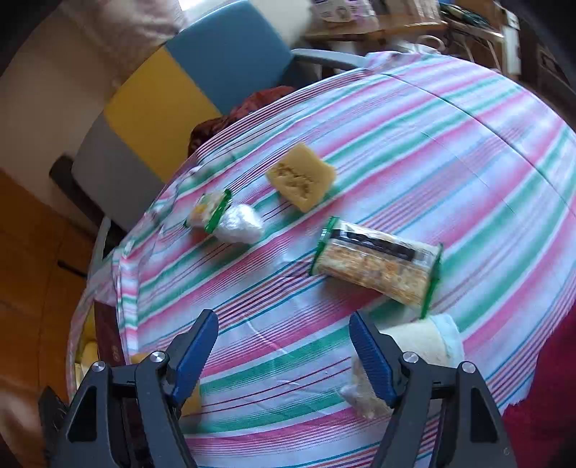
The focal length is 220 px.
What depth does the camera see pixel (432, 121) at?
Approximately 20.5cm.

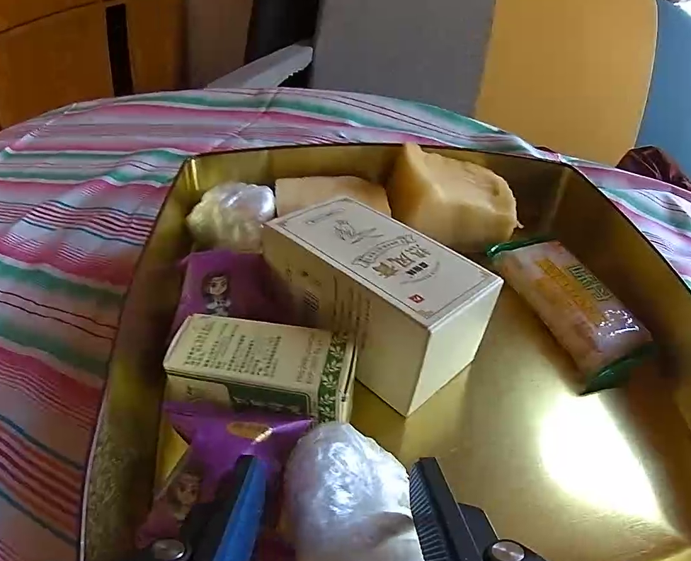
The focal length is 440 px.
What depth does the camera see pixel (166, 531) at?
Approximately 11.1cm.

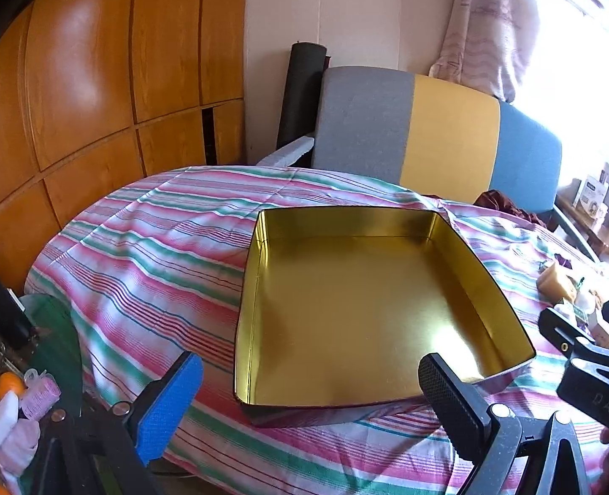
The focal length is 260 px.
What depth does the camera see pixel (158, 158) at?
Approximately 84.8cm.

